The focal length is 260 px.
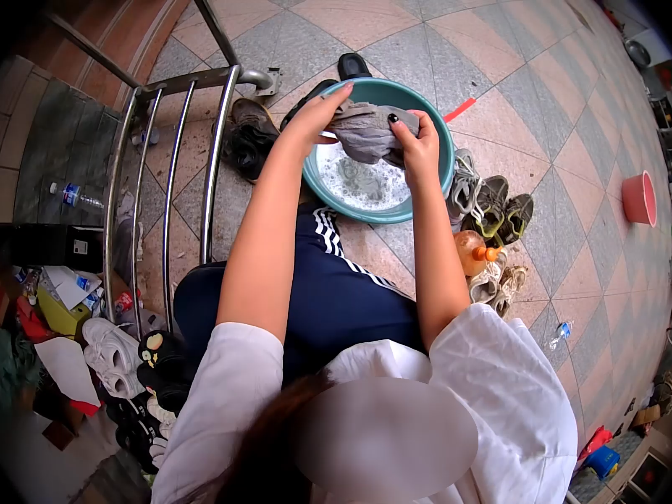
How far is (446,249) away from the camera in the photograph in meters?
0.327

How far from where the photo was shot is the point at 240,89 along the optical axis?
2.454ft

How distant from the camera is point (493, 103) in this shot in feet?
2.661

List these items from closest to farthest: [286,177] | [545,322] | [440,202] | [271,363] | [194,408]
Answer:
[194,408], [271,363], [286,177], [440,202], [545,322]

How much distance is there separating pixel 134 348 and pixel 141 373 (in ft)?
0.233

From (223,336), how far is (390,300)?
25.4 cm

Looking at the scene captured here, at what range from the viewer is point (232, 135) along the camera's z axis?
0.681 meters

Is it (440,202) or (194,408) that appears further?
(440,202)

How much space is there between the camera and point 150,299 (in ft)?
2.444

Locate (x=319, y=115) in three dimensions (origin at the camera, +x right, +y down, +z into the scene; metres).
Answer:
(-0.020, -0.166, 0.280)

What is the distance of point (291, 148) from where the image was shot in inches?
10.82

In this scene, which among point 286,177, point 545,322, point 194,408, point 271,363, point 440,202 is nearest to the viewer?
point 194,408

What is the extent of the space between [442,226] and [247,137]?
603 mm

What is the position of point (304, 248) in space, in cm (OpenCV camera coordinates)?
(-4.5, -0.5, 36.4)

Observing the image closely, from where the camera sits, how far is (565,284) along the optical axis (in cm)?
86.9

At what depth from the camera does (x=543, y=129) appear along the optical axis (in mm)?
840

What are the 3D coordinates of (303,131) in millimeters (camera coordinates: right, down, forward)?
(-38, -142, 278)

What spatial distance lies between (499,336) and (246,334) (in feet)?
0.830

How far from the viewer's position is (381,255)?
30.81 inches

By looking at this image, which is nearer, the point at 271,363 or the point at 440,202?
the point at 271,363

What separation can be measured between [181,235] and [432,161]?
30.61 inches

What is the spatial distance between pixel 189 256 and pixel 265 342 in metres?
0.684
